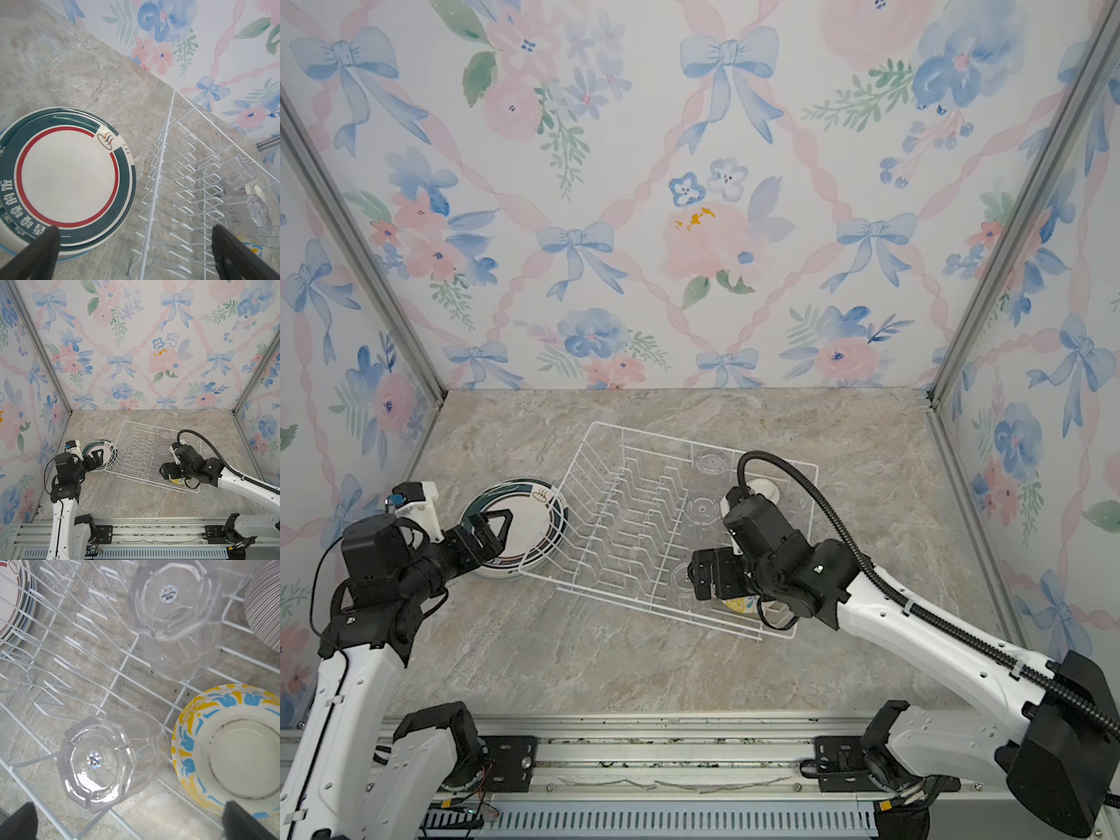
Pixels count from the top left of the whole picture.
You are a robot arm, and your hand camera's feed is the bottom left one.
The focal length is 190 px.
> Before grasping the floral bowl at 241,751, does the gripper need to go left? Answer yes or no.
No.
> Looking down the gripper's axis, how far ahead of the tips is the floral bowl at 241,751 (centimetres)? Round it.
Around 5 cm.
